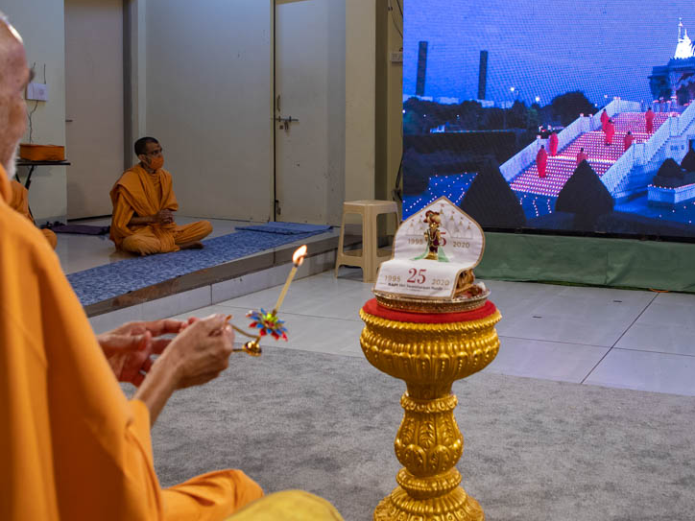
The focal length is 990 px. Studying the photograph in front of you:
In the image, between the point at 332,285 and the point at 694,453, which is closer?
the point at 694,453

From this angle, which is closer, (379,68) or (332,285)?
(332,285)

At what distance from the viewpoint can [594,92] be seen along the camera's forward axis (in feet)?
22.3

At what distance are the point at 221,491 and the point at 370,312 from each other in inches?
44.9

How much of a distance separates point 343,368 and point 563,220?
3099 millimetres

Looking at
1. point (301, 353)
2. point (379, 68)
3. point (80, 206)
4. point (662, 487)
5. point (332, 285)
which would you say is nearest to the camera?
point (662, 487)

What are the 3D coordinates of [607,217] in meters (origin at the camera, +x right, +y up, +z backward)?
(1.82, 0.30, -6.90)

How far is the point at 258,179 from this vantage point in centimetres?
966

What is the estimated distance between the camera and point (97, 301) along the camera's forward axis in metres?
5.18

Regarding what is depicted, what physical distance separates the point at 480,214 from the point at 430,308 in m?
4.74

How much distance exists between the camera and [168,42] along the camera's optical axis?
32.7 feet

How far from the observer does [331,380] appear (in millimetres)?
4254

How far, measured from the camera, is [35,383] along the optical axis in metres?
1.13

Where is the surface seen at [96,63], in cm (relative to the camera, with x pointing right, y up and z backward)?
(-251, 197, -985)

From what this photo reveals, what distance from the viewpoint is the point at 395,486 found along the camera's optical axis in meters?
3.04

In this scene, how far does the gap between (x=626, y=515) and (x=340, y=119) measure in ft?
22.1

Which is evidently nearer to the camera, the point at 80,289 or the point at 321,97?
the point at 80,289

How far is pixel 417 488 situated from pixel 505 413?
1.20 m

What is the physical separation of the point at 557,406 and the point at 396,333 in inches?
58.6

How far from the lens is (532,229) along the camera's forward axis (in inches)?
281

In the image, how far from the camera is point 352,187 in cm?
834

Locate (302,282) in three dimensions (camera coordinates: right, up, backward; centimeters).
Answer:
(-32, -16, -697)

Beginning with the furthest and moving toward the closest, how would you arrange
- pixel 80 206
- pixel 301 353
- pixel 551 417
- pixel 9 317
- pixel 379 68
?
1. pixel 80 206
2. pixel 379 68
3. pixel 301 353
4. pixel 551 417
5. pixel 9 317
